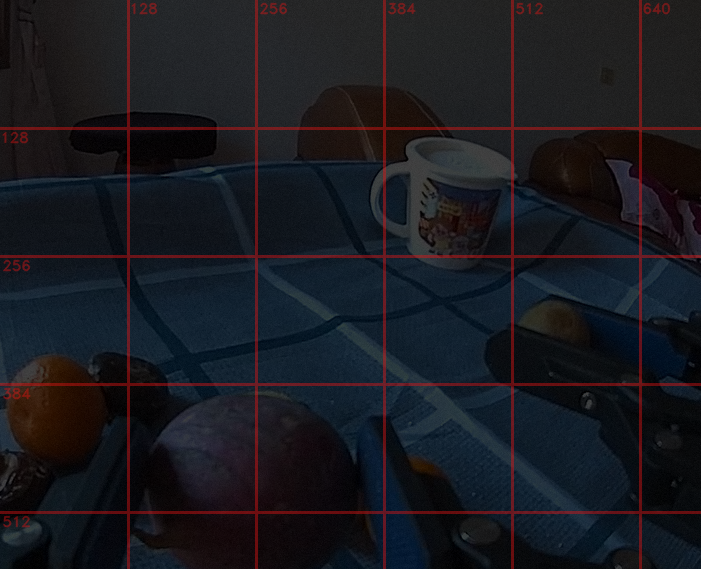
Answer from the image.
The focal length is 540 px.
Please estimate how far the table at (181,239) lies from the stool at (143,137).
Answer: approximately 165.6 cm
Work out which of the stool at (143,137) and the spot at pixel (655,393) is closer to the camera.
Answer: the spot at pixel (655,393)
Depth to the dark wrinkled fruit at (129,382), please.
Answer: approximately 22.2 cm
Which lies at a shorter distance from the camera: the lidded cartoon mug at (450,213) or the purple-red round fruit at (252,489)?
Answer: the purple-red round fruit
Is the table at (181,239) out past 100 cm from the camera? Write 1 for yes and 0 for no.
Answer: 0
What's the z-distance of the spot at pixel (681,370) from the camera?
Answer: approximately 15.1 cm
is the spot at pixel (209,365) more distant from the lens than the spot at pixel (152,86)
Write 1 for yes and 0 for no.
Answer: 0
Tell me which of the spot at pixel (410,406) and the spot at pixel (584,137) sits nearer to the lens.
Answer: the spot at pixel (410,406)
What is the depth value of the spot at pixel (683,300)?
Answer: approximately 38.2 cm
